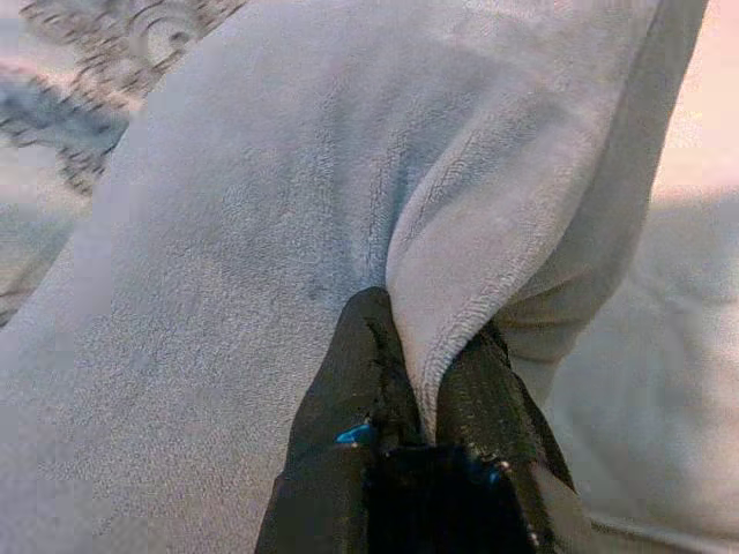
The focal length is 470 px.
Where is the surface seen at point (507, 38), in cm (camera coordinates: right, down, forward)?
(3.0, -5.0, 10.0)

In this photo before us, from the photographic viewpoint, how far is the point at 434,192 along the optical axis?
0.297 feet

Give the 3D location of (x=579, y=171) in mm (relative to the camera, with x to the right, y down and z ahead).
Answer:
(39, -19, 87)

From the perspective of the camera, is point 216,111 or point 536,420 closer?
point 536,420

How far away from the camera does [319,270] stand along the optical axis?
0.343 ft

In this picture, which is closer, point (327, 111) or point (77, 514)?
point (77, 514)

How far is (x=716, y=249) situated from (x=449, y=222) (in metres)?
0.302

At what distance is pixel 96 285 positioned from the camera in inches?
4.15

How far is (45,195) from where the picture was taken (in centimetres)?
33.3

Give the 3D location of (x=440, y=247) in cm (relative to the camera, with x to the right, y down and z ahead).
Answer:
(1.3, -0.5, 8.5)

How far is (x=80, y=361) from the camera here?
96 mm

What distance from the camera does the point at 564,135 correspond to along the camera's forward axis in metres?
0.090

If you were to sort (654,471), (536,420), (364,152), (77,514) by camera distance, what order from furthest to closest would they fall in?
1. (654,471)
2. (364,152)
3. (77,514)
4. (536,420)

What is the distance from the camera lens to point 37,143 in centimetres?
34.0

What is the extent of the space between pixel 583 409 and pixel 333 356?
26.5 centimetres

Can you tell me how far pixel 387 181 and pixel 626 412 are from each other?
0.814 feet

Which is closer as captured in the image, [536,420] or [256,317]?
[536,420]

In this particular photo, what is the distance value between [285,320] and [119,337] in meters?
0.035

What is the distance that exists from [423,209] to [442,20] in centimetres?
4.6

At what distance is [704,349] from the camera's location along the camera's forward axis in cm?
27.1

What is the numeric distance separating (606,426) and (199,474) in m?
0.263

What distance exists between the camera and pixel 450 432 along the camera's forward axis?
61 mm

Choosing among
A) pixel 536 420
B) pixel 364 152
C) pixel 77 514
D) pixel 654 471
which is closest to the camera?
pixel 536 420
